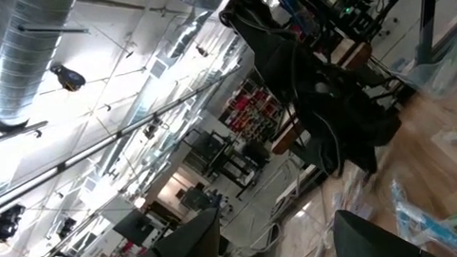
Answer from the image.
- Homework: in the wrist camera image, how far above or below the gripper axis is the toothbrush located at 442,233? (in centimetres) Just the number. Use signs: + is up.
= -12.4
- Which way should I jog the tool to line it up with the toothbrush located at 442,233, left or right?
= right
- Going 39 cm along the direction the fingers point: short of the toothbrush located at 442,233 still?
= No
